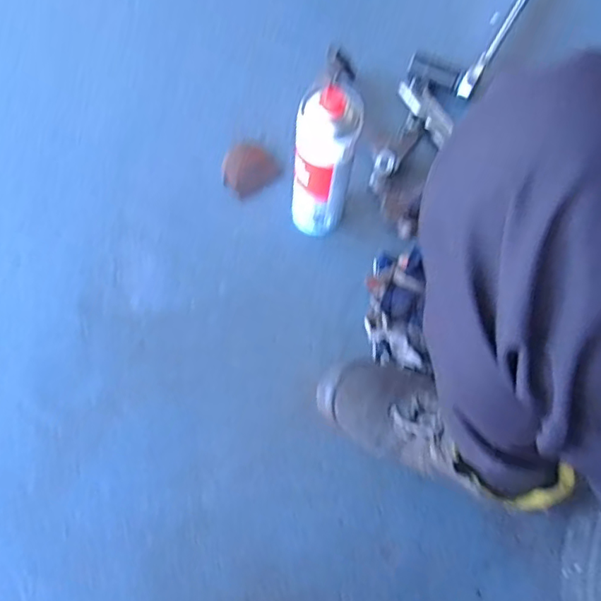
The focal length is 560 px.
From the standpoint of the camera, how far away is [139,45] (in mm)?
834

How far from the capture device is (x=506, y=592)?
618mm

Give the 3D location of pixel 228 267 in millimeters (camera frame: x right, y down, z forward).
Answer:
(-92, -40, 737)

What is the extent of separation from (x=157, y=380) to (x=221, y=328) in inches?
3.96

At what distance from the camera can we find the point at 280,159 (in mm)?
787

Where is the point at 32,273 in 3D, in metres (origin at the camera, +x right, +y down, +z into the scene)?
(-0.341, -0.031, 0.731)

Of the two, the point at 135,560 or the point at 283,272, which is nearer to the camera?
the point at 135,560

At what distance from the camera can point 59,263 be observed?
0.74 m

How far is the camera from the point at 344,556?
619mm

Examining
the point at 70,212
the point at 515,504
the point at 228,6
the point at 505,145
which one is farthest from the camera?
the point at 228,6

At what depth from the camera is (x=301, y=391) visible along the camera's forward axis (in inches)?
26.87

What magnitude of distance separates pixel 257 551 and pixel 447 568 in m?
0.22

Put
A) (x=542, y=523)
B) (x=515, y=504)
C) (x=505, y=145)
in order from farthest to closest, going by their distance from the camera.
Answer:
(x=542, y=523), (x=515, y=504), (x=505, y=145)

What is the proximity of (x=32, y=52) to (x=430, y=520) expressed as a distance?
827 mm

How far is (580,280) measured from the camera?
24.3cm

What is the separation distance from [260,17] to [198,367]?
54.5cm

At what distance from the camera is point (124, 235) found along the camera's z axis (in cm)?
74.8

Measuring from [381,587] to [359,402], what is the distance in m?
0.21

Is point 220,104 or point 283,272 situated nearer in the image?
point 283,272

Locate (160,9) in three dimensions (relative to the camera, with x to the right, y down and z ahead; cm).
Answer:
(-20.1, -41.7, 86.0)

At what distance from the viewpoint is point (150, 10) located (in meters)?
0.86

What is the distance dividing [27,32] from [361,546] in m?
0.83

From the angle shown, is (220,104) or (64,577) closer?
(64,577)
